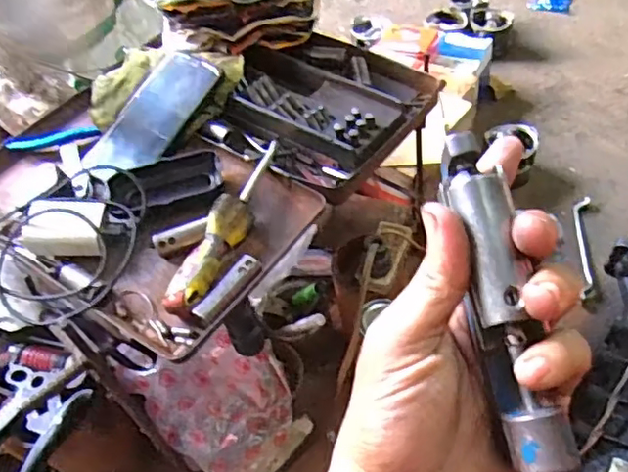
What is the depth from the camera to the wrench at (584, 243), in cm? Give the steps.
Opposite edges: (581, 199), (588, 300)
Real size parallel to the image plane ≈ 16.7 cm
Size in the image = √((588 - 581)² + (300 - 199)²) = 101 px
Focal length ≈ 600 px
Depth = focal length · real size / size in the image = 600 · 16.7 / 101 = 99.2 cm
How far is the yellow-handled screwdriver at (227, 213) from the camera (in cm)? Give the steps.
Opposite edges: (277, 141), (187, 303)
Real size parallel to the image plane ≈ 16.9 cm
Size in the image = √((277 - 187)² + (303 - 141)²) = 185 px
Depth = focal length · real size / size in the image = 600 · 16.9 / 185 = 54.8 cm
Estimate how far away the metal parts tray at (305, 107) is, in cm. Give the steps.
Opposite edges: (245, 52), (411, 133)
Real size parallel to the image plane ≈ 20.2 cm
Size in the image = √((411 - 245)² + (133 - 52)²) = 185 px
Depth = focal length · real size / size in the image = 600 · 20.2 / 185 = 65.5 cm
